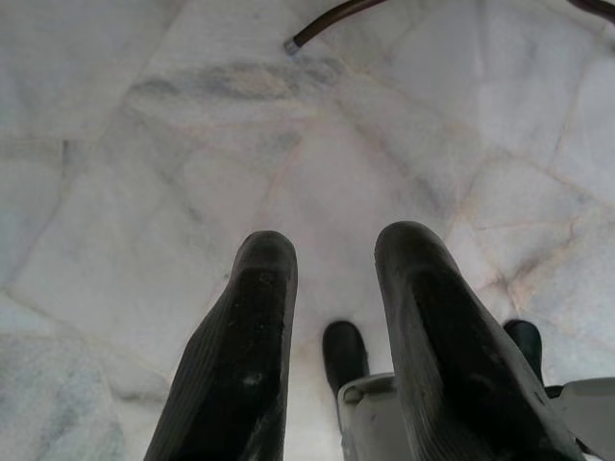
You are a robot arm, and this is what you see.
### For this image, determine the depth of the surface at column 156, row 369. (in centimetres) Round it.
65 cm

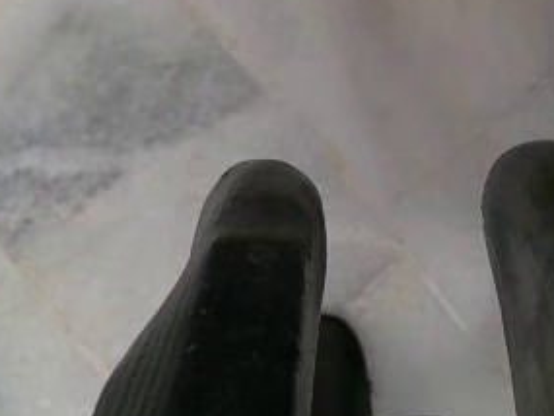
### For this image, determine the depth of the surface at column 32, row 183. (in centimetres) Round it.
68 cm

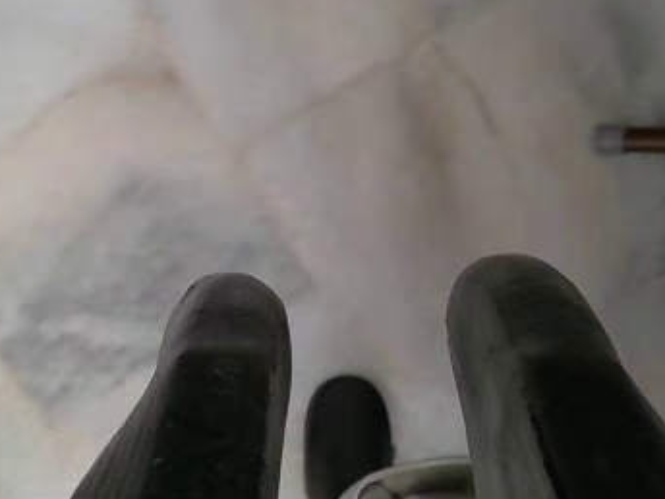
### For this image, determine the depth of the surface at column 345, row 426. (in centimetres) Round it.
63 cm

